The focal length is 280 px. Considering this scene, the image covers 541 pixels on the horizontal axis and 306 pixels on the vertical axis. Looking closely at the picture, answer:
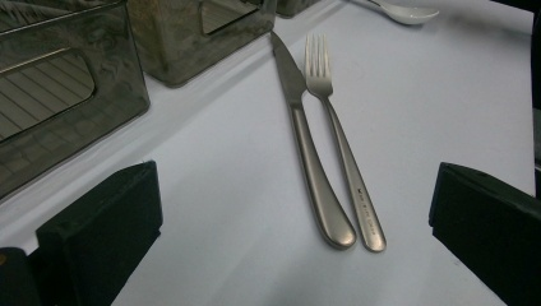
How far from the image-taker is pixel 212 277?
13.6 cm

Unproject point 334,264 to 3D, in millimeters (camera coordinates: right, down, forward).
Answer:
(34, 59, 146)

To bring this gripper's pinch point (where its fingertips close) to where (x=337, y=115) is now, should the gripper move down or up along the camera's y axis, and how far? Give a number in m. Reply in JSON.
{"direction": "up", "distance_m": 0.038}

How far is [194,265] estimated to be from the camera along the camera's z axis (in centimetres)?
13.9

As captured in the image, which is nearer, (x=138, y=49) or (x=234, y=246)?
(x=234, y=246)

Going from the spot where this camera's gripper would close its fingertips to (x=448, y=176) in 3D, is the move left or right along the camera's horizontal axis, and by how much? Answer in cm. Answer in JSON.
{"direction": "right", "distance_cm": 4.1}

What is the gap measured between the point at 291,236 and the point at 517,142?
0.21m

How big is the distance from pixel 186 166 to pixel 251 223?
57 mm

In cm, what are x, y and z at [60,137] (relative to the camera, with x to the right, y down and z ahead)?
(-12.0, -0.9, 15.7)

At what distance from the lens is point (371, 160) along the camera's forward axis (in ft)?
0.65

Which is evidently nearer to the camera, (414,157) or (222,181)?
(222,181)

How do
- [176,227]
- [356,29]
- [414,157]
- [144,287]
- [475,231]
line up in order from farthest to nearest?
1. [356,29]
2. [414,157]
3. [176,227]
4. [144,287]
5. [475,231]

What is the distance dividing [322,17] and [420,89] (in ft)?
0.52

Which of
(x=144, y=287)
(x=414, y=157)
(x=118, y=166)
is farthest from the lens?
(x=414, y=157)

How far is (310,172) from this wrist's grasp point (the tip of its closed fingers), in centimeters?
6.7

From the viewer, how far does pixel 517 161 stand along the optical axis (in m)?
0.21

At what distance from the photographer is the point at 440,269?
15.0 centimetres

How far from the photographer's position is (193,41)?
0.691ft

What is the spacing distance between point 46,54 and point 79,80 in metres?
0.09

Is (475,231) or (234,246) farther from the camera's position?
(234,246)

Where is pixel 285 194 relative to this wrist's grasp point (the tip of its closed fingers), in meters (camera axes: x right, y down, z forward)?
(-0.001, 0.018, 0.058)

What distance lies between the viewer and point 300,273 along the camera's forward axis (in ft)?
0.46

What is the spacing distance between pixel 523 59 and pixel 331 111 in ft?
0.92

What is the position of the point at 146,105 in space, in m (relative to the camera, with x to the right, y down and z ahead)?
(-0.090, -0.035, 0.200)

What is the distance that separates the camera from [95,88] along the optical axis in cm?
16.0

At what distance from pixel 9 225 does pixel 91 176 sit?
0.140 feet

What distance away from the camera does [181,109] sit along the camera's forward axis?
21.2 centimetres
